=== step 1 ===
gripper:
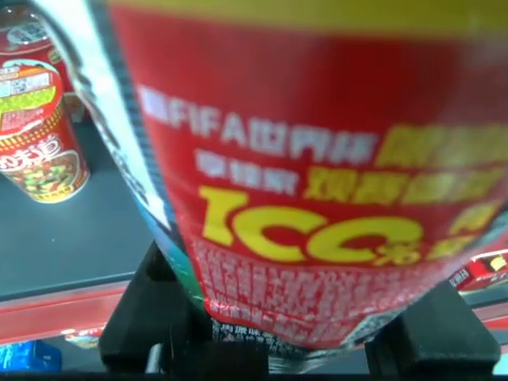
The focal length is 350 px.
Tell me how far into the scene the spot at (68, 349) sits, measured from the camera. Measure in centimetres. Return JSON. {"value_cm": 62.2}
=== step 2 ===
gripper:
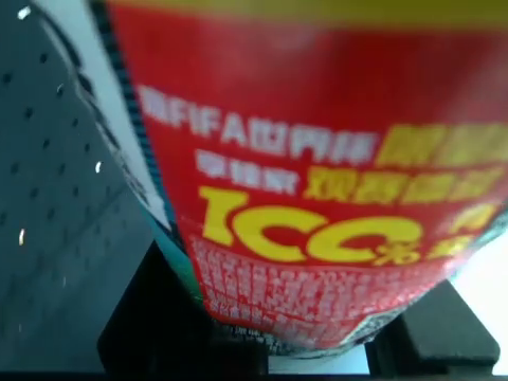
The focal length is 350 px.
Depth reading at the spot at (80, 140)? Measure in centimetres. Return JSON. {"value_cm": 24.4}
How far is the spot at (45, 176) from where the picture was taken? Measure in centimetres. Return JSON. {"value_cm": 22.9}
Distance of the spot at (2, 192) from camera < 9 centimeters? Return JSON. {"value": false}
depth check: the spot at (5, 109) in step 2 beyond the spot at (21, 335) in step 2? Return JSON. {"value": false}
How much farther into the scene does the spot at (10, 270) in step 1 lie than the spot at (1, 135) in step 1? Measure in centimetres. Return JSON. {"value_cm": 4.8}
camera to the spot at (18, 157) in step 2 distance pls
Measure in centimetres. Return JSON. {"value_cm": 20.6}
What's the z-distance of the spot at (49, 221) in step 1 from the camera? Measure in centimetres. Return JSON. {"value_cm": 33.6}
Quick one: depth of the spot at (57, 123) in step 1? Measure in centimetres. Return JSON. {"value_cm": 29.0}
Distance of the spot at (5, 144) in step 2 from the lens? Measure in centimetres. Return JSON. {"value_cm": 19.6}
